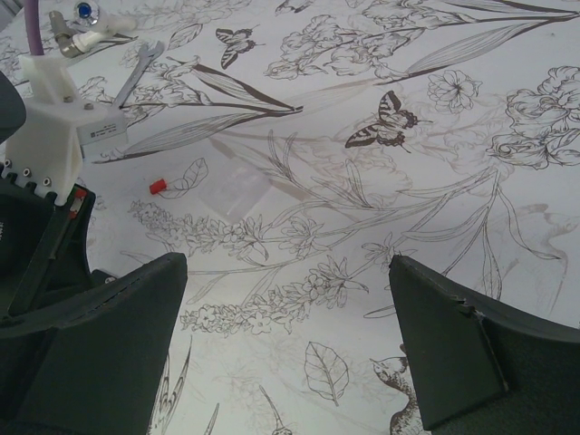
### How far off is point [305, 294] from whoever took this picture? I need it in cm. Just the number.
31.1

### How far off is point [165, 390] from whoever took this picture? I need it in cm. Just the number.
29.8

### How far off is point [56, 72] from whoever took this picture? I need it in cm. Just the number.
23.1

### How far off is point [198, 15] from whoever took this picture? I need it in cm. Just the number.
56.2

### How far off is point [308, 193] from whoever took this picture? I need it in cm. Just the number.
35.9

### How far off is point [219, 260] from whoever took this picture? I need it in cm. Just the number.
34.5

